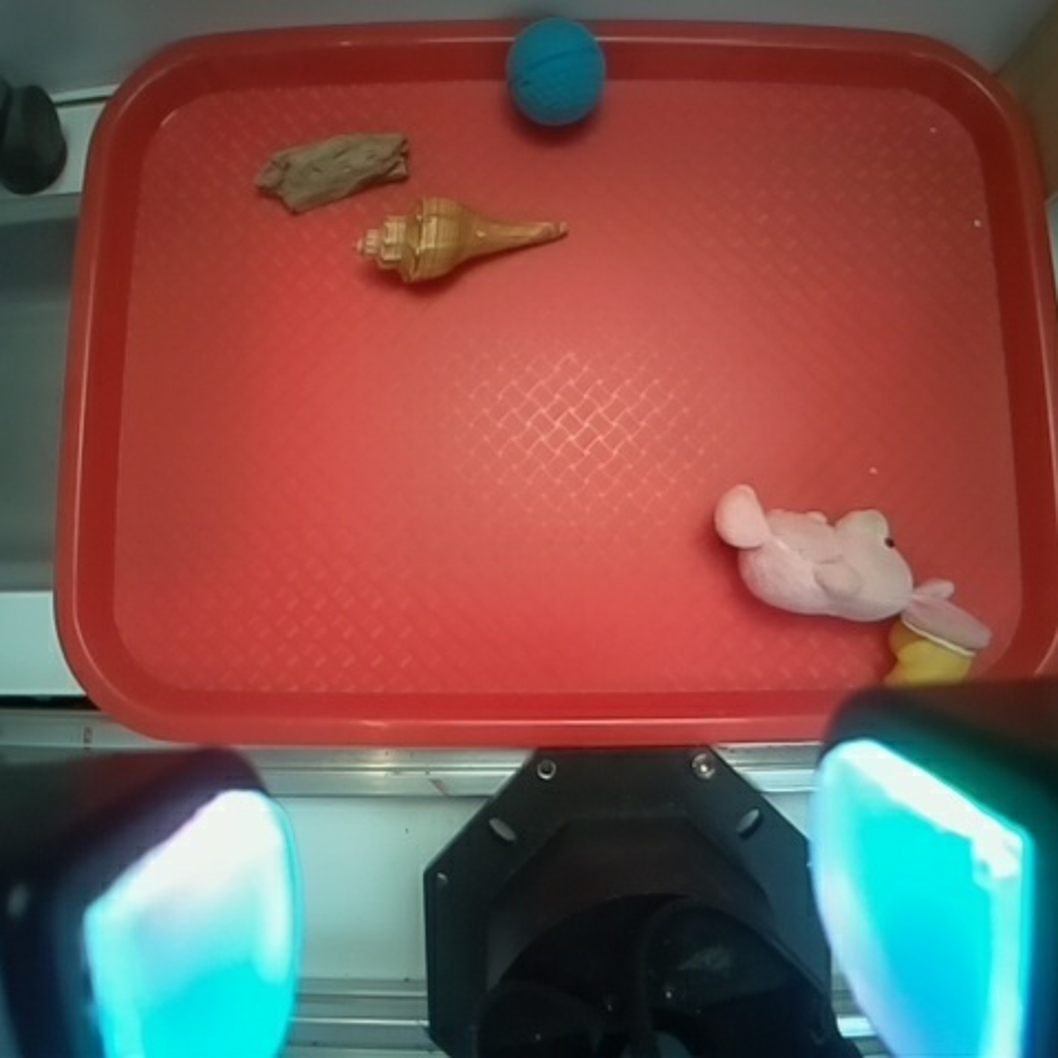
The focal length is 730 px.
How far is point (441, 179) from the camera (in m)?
0.328
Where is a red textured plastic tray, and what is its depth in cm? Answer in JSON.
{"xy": [554, 640], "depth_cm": 31.0}
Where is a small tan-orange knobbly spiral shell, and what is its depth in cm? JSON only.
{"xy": [452, 234], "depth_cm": 31.0}
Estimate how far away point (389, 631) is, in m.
0.309
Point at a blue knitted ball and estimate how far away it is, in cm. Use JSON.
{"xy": [556, 73], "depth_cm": 30.7}
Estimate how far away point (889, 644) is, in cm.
30.9
